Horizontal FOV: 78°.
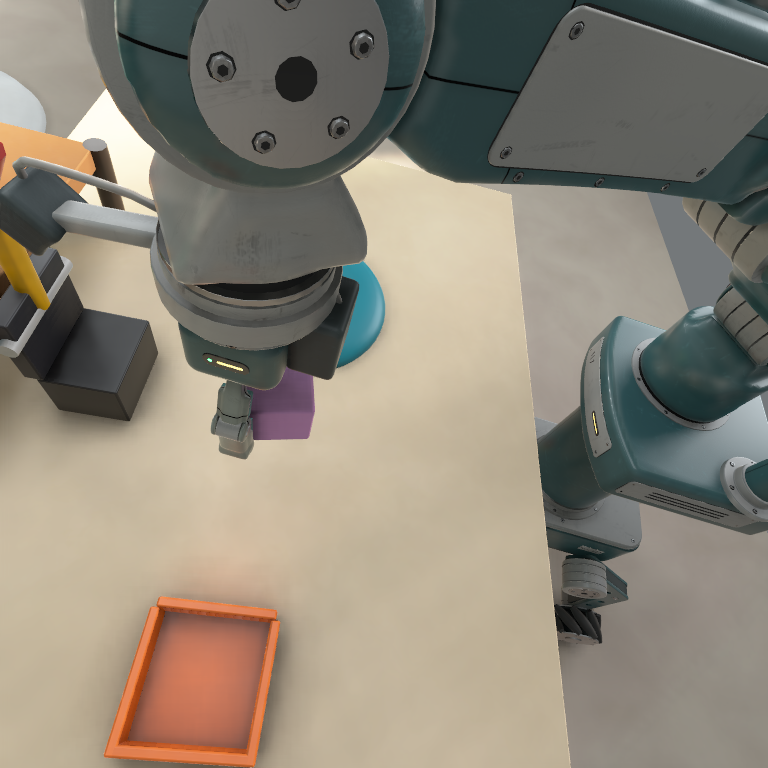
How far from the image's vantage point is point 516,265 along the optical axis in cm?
76.7

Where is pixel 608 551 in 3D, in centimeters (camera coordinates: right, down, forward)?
(48.1, 35.9, 101.8)

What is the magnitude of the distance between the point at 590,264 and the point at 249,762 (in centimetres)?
231.1

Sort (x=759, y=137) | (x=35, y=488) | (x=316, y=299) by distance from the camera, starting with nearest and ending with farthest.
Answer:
(x=316, y=299)
(x=759, y=137)
(x=35, y=488)

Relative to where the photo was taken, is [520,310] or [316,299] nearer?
[316,299]

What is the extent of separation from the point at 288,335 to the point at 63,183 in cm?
11.1

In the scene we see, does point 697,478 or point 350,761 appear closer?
point 350,761

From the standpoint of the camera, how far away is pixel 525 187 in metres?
2.44

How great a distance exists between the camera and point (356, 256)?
160 mm

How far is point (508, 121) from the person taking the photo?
13.8 centimetres

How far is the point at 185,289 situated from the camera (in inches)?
6.19

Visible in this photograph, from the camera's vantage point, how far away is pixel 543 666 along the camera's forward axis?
1.517 ft

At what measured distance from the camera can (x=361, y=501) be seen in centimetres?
50.7

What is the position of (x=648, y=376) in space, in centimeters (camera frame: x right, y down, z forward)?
(39.0, -1.1, 70.2)

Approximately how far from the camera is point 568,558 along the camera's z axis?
1056 millimetres

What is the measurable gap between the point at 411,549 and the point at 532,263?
6.221ft

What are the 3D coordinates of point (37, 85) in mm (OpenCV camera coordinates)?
(-1457, -1255, 2000)

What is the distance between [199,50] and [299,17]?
1.9 cm

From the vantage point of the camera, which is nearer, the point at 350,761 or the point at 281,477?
the point at 350,761

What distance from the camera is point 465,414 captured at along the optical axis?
0.59 meters

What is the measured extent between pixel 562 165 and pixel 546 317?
1916 mm

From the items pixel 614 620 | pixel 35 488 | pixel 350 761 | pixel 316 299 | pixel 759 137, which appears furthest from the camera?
pixel 614 620

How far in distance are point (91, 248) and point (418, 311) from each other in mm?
427
